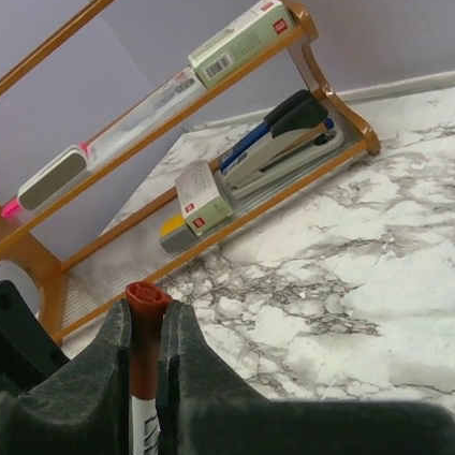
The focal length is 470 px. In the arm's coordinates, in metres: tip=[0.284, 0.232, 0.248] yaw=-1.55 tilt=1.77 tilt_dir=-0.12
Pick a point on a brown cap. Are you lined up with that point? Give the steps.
Brown cap: pixel (148, 301)
Going straight down, the gripper lands at: (154, 312)
Offset right in the picture ≈ 0.005 m
Offset up in the picture ≈ -0.007 m (measured in the arm's xy plane; from this camera angle, the point appears above the landing spot)
Picture right, in the arm's axes = (cos(yaw), sin(yaw)) = (cos(-1.55), sin(-1.55)) = (0.021, -1.000)
Picture up, in the arm's axes = (-sin(yaw), cos(yaw)) = (1.000, 0.021)
Move = offset right · picture right + offset up · picture up = 0.005 · (0.021, -1.000) + (-0.007) · (1.000, 0.021) = (-0.007, -0.005) m
Target = tip + move = (0.284, 0.232) + (-0.007, -0.005) = (0.277, 0.227) m
Length of the move = √((-0.007)² + (-0.005)²) = 0.009 m
Lined up (within 0.02 m)? 0.009 < 0.02, so yes
